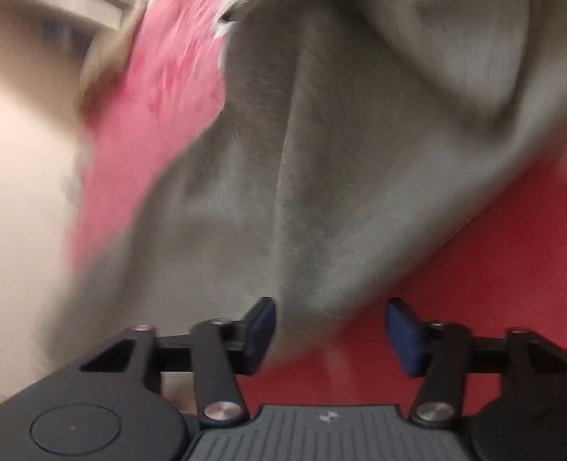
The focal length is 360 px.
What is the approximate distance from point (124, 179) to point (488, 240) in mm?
421

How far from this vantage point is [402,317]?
10.8cm

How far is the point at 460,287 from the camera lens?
170mm

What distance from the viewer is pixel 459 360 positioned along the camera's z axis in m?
0.074

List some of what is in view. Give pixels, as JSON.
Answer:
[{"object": "sweatpants", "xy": [322, 177]}]

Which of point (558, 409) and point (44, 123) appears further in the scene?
point (44, 123)

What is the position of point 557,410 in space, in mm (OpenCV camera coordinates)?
(50, 33, 46)

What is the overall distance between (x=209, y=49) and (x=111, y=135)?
0.759 feet

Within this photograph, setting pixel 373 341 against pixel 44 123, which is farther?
pixel 44 123

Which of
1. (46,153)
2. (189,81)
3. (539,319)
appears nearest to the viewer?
(539,319)

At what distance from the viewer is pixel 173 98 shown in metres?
0.399

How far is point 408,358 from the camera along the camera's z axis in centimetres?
9.2

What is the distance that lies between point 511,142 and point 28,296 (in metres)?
1.411

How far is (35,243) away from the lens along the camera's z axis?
1.128 metres

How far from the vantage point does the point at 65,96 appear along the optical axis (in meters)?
1.321

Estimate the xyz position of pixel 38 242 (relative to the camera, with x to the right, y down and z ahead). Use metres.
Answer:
(-0.939, 0.027, 1.139)

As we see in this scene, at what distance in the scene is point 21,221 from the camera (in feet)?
3.595

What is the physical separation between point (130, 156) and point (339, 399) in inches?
15.38
